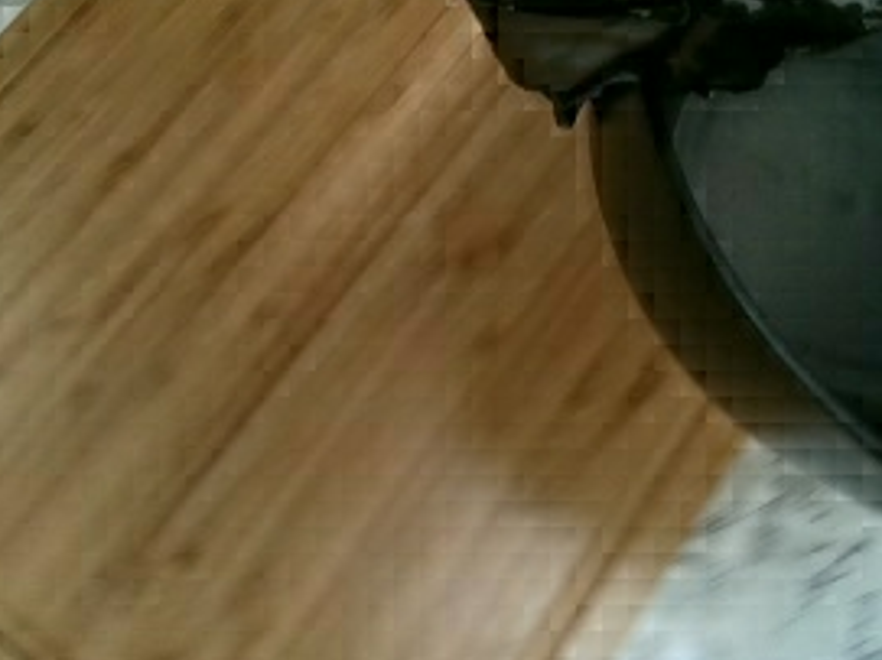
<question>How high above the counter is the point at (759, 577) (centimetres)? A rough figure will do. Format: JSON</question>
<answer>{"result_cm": 0}</answer>
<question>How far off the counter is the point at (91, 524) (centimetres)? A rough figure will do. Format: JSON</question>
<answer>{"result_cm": 2}</answer>
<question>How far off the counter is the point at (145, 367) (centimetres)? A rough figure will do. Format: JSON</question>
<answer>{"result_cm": 2}</answer>
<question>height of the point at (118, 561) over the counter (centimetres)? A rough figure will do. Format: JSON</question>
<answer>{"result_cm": 2}</answer>
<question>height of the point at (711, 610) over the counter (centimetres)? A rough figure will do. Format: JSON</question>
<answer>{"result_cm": 0}</answer>
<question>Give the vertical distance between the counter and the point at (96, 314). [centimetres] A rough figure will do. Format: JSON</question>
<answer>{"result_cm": 2}</answer>
